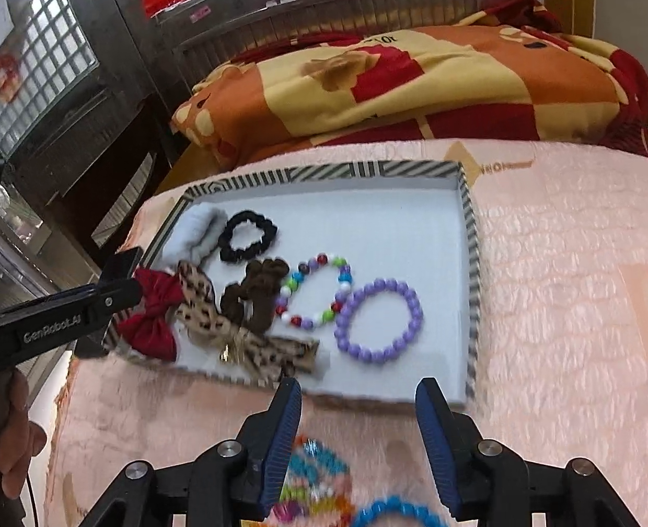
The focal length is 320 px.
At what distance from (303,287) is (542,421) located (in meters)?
0.213

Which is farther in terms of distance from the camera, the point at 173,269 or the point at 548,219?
the point at 173,269

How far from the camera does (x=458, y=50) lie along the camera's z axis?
303mm

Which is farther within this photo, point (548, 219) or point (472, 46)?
point (472, 46)

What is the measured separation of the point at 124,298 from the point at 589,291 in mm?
346

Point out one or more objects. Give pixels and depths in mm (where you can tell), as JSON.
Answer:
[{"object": "red bow", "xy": [154, 311], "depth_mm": 278}, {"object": "leopard bow", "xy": [246, 342], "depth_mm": 230}, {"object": "multicolour bead bracelet", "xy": [316, 290]}, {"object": "purple bead bracelet", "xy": [379, 319]}, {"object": "brown scrunchie", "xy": [259, 290], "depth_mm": 254}, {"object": "black scrunchie", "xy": [249, 235], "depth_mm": 339}]

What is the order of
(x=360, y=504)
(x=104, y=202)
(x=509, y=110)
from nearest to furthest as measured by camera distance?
(x=360, y=504), (x=509, y=110), (x=104, y=202)

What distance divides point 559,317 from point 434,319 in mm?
103

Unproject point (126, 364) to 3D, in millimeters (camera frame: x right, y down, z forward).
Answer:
(-208, 96, 279)

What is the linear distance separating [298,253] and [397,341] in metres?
0.131

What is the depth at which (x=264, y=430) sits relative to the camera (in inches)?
3.19

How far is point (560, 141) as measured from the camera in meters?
0.287

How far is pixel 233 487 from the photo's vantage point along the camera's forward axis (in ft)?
0.199

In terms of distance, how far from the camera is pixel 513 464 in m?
0.056

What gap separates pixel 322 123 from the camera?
358mm

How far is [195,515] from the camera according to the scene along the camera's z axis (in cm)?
4.8

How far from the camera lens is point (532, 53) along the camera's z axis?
0.262 m

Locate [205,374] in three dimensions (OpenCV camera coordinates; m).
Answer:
(-0.090, 0.079, 0.218)
